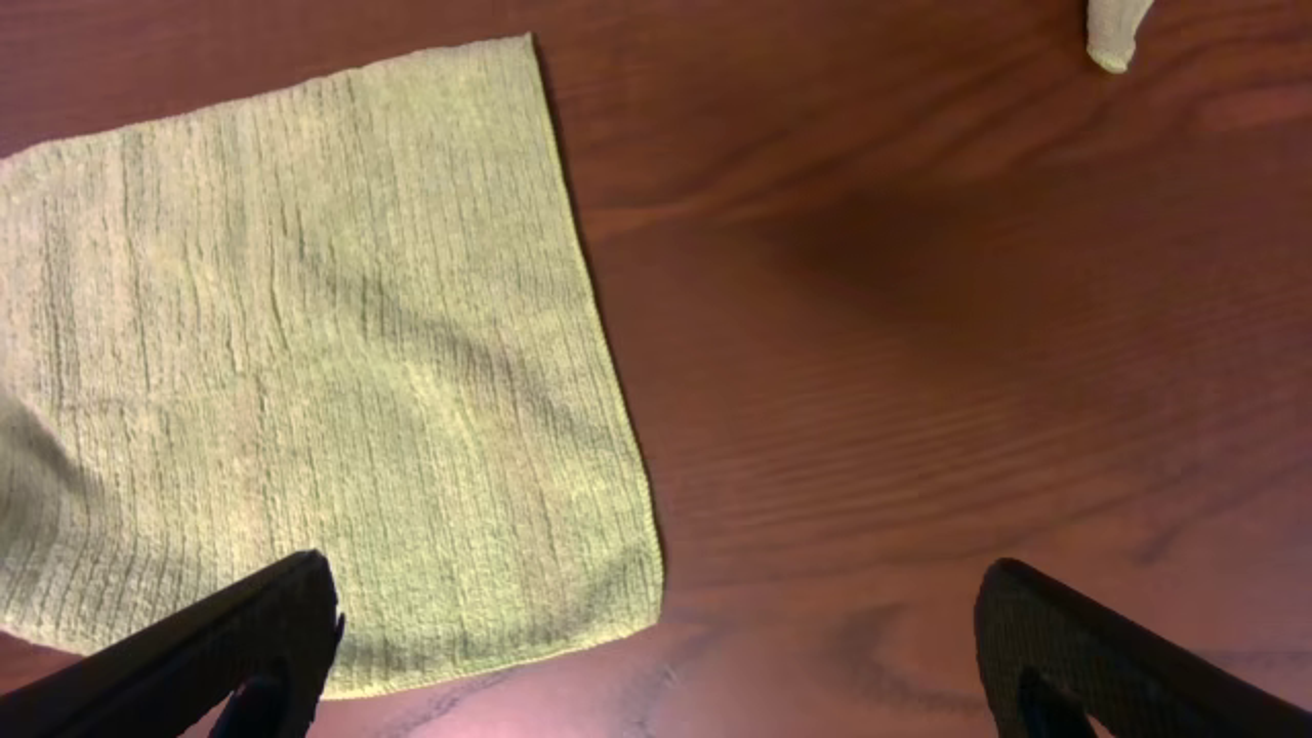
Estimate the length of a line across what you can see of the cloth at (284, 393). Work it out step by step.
Physical size: about 30.3 cm
Edges: (214, 108), (359, 695)
Apparent size = sqrt((359 - 214)^2 + (695 - 108)^2) = 605 px
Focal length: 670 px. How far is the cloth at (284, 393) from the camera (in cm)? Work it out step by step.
Depth = focal length * physical size / apparent size = 670 * 30.3 / 605 = 33.6 cm
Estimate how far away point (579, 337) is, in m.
0.31
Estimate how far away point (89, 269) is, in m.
0.34
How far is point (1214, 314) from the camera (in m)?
0.28
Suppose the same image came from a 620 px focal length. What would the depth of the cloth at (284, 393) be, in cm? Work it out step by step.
Depth = focal length * physical size / apparent size = 620 * 30.3 / 605 = 31.1 cm
